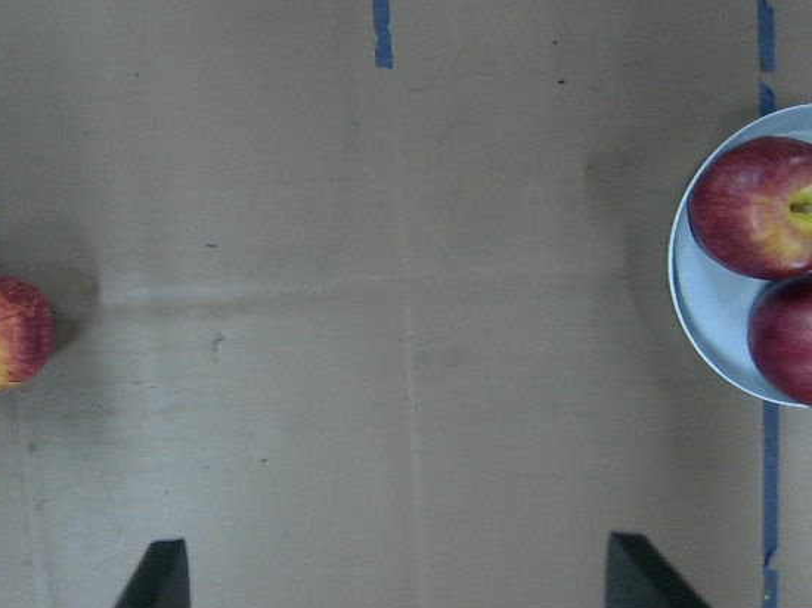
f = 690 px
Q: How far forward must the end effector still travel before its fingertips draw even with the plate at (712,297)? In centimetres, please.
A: around 27.3 cm
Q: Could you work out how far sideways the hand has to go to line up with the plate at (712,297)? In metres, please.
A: 0.215 m right
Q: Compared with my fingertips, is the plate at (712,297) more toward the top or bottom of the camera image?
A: top
